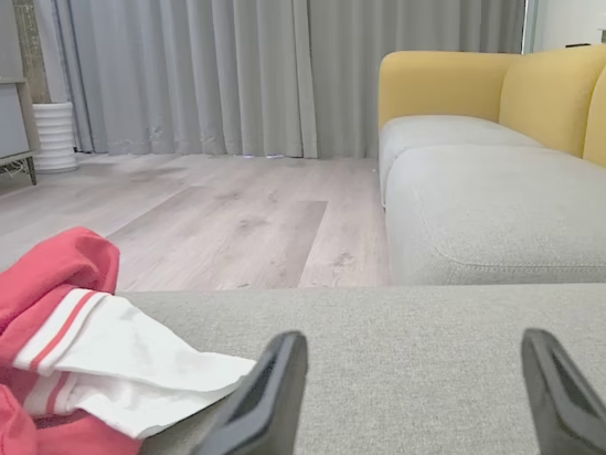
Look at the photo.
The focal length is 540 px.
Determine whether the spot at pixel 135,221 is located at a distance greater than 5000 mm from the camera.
no
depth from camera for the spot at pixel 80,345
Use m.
0.29 m
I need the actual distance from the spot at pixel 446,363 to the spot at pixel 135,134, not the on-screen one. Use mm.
3848 mm
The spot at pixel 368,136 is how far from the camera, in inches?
148 in
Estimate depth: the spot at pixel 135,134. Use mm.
3937 mm
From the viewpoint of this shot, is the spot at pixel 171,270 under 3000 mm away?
yes
